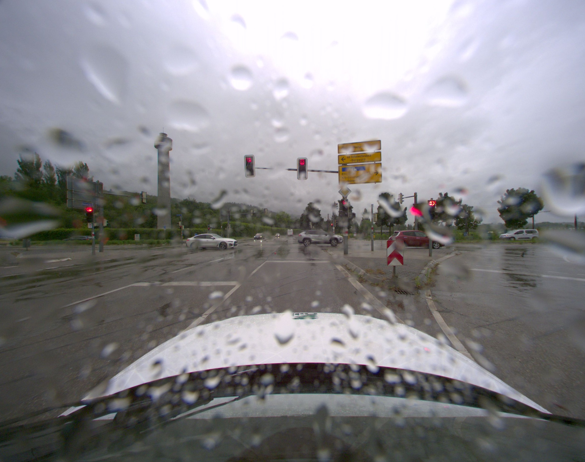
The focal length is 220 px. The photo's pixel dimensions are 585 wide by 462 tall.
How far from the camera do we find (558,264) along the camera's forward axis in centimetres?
983

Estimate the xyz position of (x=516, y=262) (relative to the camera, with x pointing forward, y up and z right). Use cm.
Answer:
(1060, -156, 1063)

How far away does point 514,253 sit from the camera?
13806mm

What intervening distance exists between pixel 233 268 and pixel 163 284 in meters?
2.99

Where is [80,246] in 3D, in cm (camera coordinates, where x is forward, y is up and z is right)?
(3285, -246, -3239)

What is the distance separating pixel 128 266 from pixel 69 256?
9629mm

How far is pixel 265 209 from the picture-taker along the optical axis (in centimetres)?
4336

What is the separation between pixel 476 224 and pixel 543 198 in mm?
17425

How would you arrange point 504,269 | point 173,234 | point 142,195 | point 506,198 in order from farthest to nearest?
point 173,234 → point 506,198 → point 142,195 → point 504,269

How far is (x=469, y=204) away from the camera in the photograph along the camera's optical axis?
173 ft

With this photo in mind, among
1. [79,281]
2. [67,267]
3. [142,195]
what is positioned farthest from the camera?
[142,195]

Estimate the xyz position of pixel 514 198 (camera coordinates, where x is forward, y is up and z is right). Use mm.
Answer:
(38551, 5405, 38425)

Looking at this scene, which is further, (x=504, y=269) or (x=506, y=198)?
(x=506, y=198)

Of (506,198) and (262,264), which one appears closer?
(262,264)

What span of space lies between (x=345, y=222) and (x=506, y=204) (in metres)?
29.6

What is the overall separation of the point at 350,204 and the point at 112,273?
48.1 m

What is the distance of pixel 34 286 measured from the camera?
695 cm

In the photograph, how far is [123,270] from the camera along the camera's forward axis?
374 inches

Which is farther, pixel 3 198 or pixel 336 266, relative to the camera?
pixel 3 198

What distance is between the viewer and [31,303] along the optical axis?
16.5 feet

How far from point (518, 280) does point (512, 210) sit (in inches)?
1790

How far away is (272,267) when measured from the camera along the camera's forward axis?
935 centimetres

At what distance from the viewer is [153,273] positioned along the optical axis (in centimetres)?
846
